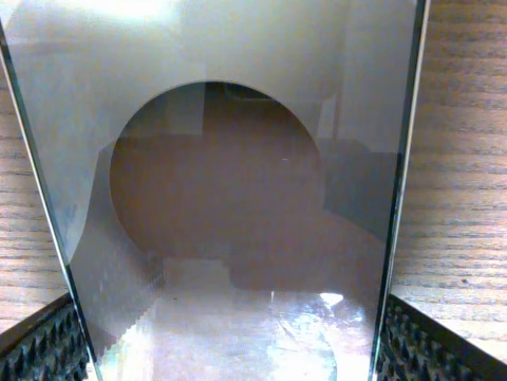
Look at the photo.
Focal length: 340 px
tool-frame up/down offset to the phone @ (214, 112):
up by 5.5 cm
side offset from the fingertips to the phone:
left by 0.5 cm
